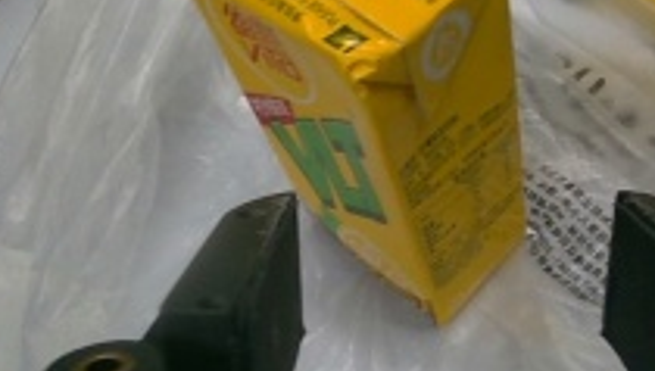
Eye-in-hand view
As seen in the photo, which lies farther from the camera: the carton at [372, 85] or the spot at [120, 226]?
The spot at [120, 226]

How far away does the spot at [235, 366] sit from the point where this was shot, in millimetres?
71 mm

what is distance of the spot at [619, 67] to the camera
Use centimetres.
23.3 cm

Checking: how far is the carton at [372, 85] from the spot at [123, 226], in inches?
6.6 in

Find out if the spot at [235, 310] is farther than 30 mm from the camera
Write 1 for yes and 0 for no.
1

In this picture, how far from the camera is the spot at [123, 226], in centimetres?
26.5 cm

